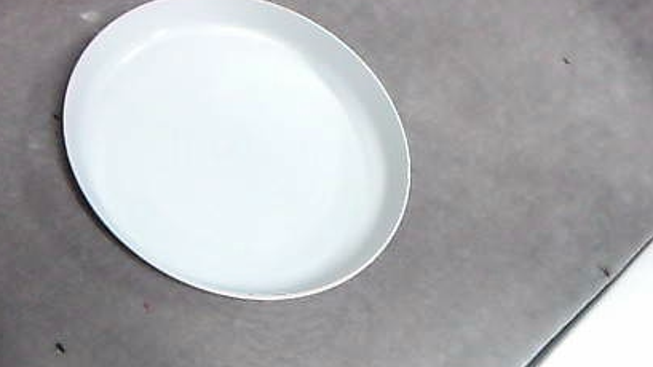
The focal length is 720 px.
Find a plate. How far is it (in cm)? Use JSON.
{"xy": [237, 142], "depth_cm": 39.3}
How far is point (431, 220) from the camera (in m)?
0.421
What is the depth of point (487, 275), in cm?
41.9
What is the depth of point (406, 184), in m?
0.409
